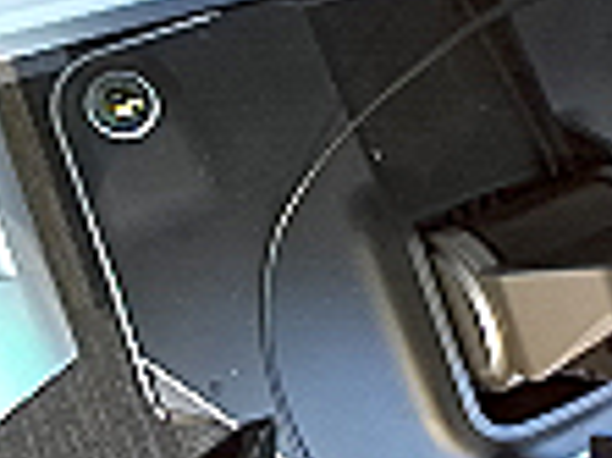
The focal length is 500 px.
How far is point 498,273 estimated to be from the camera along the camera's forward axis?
1.019ft

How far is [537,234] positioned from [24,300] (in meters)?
0.462

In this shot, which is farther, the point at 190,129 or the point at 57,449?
the point at 57,449

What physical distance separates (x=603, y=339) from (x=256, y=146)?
28.8cm

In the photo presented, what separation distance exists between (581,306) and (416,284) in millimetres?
145

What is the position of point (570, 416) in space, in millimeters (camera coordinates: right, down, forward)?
(229, 162, 411)

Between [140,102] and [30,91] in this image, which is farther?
[30,91]

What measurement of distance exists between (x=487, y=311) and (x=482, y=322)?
1.1 centimetres

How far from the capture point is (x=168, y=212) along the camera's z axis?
0.398 meters

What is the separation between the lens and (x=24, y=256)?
1.707 ft

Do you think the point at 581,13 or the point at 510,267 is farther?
the point at 581,13

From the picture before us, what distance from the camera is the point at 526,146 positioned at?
0.478m

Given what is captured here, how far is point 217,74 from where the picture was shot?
423 mm

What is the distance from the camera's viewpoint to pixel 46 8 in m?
0.583

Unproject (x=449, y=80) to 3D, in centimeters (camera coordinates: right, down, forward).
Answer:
(14.4, -14.9, 48.8)

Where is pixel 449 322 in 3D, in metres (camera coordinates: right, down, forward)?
(0.113, 0.074, 0.381)

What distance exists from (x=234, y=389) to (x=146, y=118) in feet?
0.730

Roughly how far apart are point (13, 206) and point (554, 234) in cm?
51.7

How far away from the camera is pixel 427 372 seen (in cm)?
39.1

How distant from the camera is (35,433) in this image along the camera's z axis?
0.648 m

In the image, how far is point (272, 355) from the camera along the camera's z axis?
0.391 m
